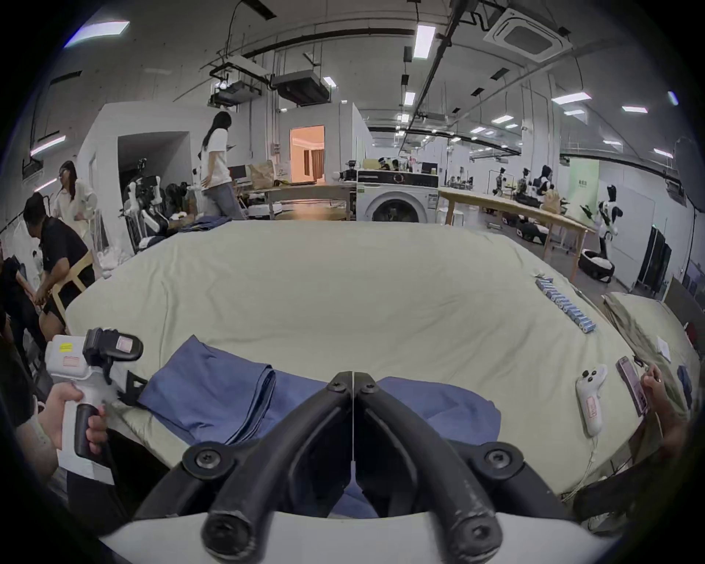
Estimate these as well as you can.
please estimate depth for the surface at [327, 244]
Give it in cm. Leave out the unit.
72.7
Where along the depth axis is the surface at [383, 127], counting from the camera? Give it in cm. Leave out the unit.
647.0
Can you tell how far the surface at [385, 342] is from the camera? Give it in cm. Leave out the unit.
31.9
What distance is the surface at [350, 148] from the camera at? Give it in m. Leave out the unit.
5.344
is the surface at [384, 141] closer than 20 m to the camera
yes
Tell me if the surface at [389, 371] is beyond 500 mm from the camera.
no
